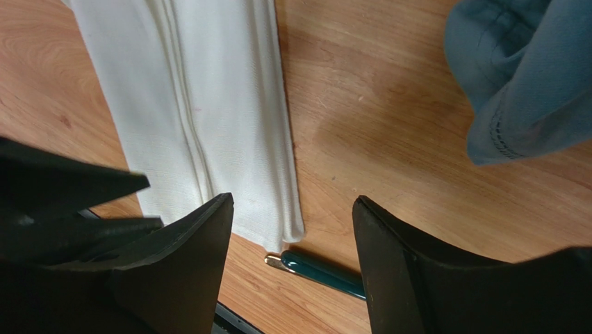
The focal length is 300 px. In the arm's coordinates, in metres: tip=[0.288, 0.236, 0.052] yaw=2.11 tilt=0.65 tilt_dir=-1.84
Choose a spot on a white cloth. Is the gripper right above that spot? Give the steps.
White cloth: pixel (185, 53)
Spot straight below the gripper: (324, 167)
Gap right in the picture: about -0.101 m
Gap up in the picture: about 0.064 m
Picture right, in the arm's axes = (cos(yaw), sin(yaw)) = (cos(2.11), sin(2.11)) = (-0.513, 0.858)
Picture up, in the arm's axes = (-sin(yaw), cos(yaw)) = (-0.858, -0.513)
Move = gap right * picture right + gap up * picture up = -0.101 * (-0.513, 0.858) + 0.064 * (-0.858, -0.513) = (-0.003, -0.119) m
Target = tip + move = (0.288, 0.236) + (-0.003, -0.119) = (0.285, 0.117) m
Distance to move = sqrt((-0.003)^2 + (-0.119)^2) = 0.119 m
Lined up (within 0.02 m)? 0.119 >= 0.02, so no
